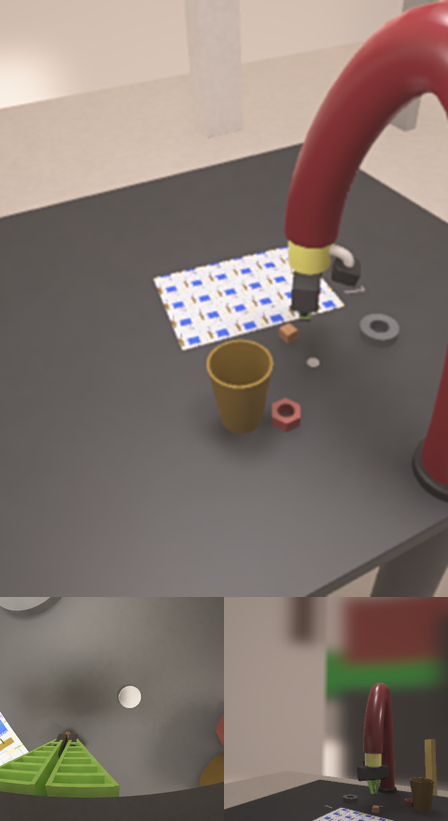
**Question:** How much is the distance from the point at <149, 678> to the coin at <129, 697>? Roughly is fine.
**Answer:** 1 inch

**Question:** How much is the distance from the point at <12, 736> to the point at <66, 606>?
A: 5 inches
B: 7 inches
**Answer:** A: 5 inches

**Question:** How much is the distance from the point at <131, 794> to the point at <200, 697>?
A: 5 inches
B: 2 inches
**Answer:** A: 5 inches

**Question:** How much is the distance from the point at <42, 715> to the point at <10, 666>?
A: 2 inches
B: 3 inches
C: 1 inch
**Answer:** A: 2 inches

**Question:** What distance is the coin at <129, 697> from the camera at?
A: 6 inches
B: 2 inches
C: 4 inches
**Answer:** A: 6 inches

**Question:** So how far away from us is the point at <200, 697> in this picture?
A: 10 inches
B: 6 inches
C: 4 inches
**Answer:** B: 6 inches

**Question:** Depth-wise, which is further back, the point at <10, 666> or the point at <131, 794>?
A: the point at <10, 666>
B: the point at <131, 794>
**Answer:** B: the point at <131, 794>

